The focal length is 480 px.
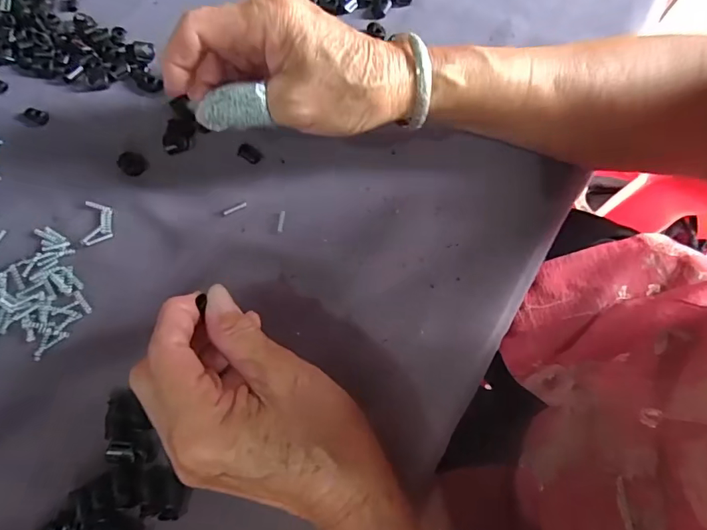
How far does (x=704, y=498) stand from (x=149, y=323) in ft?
0.888

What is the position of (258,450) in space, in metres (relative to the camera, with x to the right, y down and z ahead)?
(-0.038, 0.075, 0.193)

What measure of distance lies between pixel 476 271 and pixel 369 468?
14.3 cm

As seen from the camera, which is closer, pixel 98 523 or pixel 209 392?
pixel 209 392

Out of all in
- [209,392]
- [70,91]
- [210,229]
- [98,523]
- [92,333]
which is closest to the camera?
[209,392]

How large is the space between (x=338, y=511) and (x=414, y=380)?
0.090m

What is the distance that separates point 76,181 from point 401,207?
0.683 ft

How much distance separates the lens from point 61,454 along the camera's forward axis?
24.7 cm

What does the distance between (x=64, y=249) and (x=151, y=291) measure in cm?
6.1

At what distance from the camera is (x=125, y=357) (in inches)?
10.44

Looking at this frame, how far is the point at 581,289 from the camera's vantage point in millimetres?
402

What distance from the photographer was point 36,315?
273 mm

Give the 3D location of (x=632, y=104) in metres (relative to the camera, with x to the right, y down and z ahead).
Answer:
(0.161, -0.093, 0.278)

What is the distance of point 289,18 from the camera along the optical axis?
0.778 ft

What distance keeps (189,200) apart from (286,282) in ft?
0.276

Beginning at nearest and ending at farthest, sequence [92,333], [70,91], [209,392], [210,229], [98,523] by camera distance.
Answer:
[209,392]
[98,523]
[92,333]
[210,229]
[70,91]

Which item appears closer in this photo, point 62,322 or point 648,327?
point 62,322

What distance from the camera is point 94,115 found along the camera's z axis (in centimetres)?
32.8

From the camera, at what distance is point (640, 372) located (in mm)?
267

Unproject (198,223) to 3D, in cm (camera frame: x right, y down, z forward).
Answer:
(-9.7, -2.6, 30.0)

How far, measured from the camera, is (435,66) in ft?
0.858

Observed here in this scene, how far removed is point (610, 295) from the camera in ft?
1.283

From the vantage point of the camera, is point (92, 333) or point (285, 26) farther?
point (92, 333)
